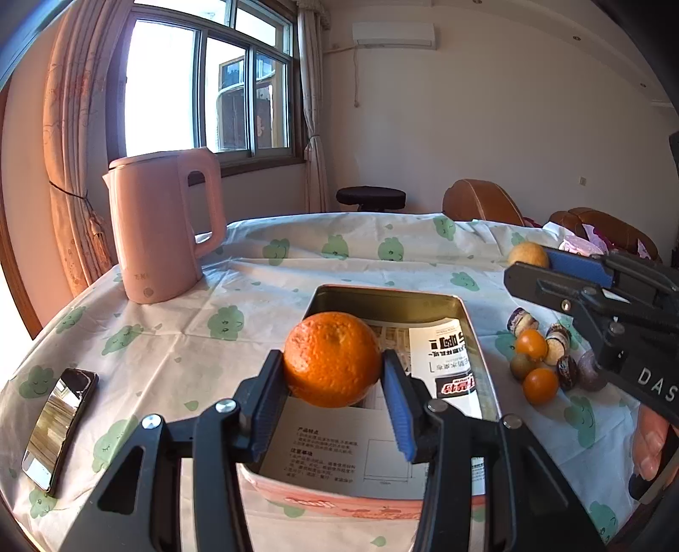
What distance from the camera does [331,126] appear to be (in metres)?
2.197

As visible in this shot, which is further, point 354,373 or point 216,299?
point 216,299

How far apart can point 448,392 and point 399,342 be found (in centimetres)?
7.5

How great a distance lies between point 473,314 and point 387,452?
207 mm

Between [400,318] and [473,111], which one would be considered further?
[473,111]

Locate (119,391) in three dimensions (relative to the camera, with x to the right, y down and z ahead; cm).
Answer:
(-20.8, 9.8, 17.6)

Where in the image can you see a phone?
(60, 429)

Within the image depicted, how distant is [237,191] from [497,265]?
1458 millimetres

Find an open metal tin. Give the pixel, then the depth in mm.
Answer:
(386, 293), 255 mm

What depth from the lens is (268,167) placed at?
5.515ft

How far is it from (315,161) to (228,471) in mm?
2388

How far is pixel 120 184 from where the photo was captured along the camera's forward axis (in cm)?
23.4

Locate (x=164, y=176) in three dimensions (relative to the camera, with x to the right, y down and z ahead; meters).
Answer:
(-0.224, -0.153, 0.269)

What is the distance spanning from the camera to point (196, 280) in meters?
0.369

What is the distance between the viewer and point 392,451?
0.150 meters

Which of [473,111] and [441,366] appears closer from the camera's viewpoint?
[441,366]

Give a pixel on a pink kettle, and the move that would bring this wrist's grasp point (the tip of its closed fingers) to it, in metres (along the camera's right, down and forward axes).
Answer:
(164, 225), offset (-0.231, -0.125, 0.164)

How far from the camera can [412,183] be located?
225.2cm

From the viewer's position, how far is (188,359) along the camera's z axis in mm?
223

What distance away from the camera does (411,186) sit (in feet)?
7.457
